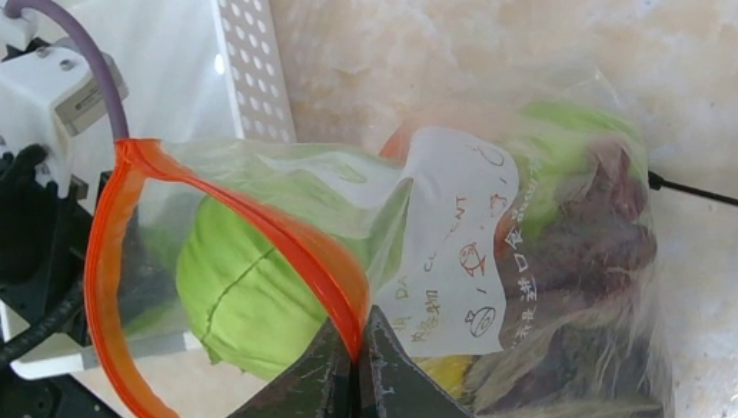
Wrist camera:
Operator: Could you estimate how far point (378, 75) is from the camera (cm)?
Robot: approximately 40.0 cm
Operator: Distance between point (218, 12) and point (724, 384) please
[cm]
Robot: approximately 34.3 cm
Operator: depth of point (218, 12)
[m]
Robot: approximately 0.358 m
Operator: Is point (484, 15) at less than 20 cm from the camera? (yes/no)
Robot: no
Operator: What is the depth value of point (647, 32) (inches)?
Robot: approximately 13.4 in
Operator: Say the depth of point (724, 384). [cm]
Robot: approximately 31.8 cm
